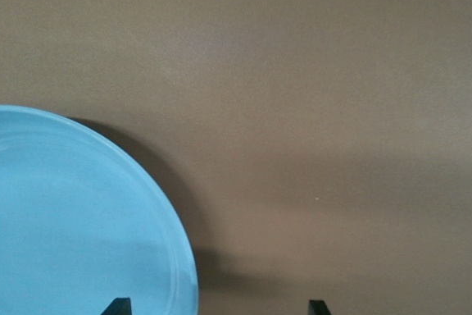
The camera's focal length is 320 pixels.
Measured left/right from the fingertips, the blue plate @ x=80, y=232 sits 89 millimeters to the left.
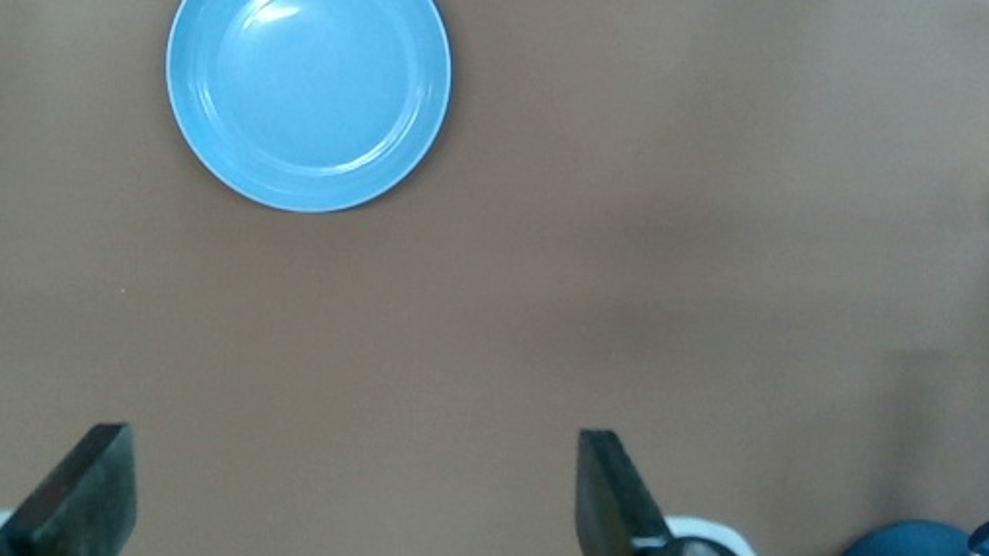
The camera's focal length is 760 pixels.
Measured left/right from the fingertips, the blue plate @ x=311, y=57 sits 59 millimeters to the left.
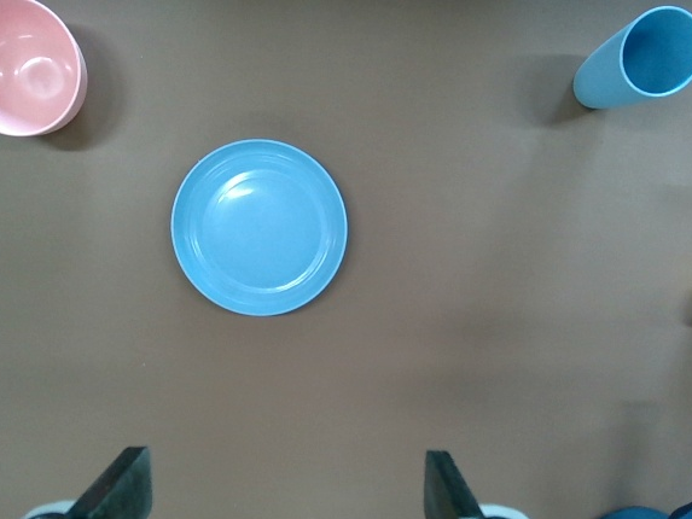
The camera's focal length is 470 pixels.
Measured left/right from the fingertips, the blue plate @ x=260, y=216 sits 59 millimeters to the left.
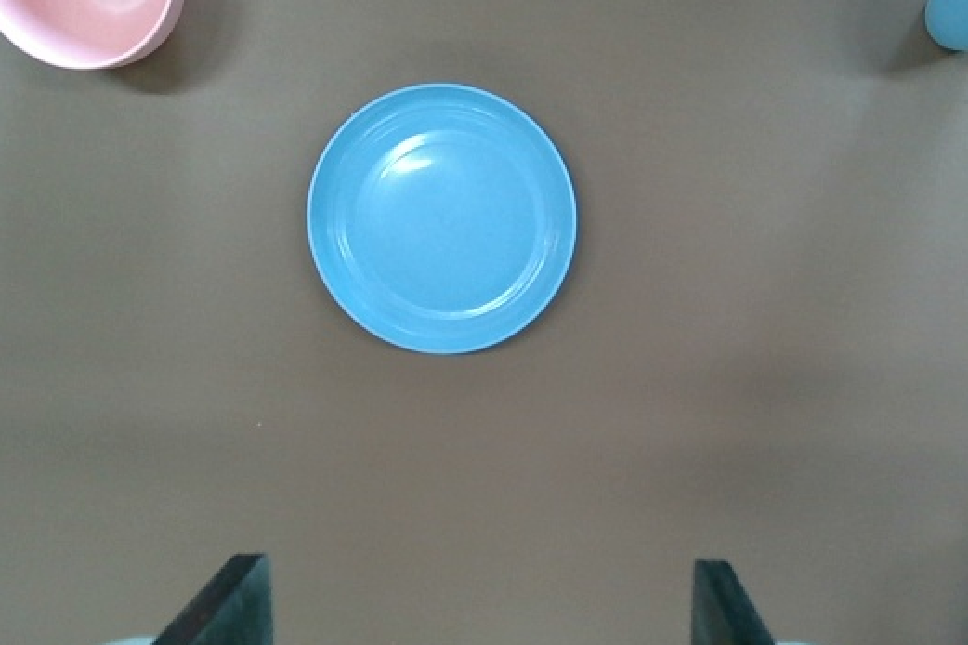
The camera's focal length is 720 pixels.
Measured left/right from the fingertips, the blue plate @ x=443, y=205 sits 56 millimeters to the left.
